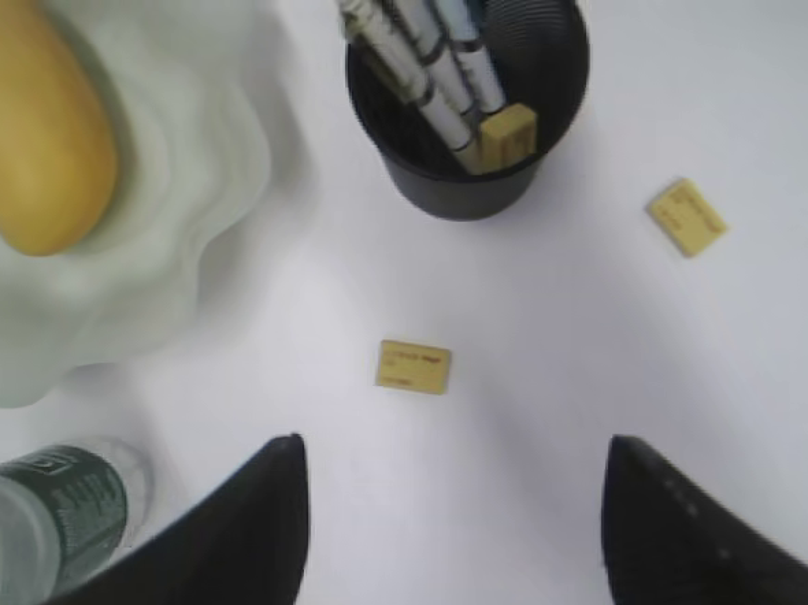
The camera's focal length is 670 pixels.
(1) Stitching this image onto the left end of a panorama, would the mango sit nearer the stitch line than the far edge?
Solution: no
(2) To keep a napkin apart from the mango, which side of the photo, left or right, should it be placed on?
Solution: right
